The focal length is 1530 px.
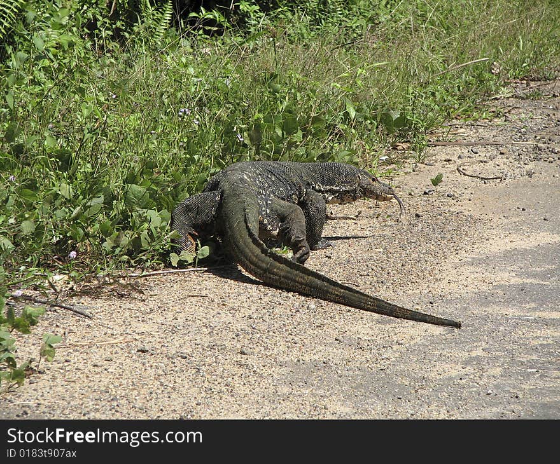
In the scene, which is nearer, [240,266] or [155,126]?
[240,266]

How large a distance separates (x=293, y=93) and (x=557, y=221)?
9.98ft

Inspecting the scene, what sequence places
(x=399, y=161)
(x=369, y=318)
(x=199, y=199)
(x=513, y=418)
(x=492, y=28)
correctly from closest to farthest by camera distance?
(x=513, y=418) → (x=369, y=318) → (x=199, y=199) → (x=399, y=161) → (x=492, y=28)

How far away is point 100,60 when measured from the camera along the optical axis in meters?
15.1

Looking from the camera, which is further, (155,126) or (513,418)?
(155,126)

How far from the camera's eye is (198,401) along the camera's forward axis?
6762 millimetres

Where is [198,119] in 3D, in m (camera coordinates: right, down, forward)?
(-0.68, -0.95, 12.90)

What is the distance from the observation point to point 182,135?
12.3 meters

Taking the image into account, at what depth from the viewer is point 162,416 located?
6.45 m

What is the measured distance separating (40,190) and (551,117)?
9.48 m

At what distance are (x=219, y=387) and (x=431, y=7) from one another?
15418 millimetres

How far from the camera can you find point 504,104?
18.9 m

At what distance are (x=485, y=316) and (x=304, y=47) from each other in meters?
9.30

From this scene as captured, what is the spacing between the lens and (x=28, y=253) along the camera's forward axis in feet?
30.8

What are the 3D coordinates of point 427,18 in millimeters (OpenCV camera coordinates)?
(2072, -3003, 21531)

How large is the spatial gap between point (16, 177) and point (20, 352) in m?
2.59

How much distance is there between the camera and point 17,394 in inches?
263

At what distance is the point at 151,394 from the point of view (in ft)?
22.5

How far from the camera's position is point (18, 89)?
39.9 ft

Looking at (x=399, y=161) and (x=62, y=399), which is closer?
(x=62, y=399)

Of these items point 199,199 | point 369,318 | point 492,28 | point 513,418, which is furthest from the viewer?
point 492,28

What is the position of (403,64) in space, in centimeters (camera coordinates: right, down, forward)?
(141, -192, 1756)

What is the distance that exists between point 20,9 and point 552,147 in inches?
226
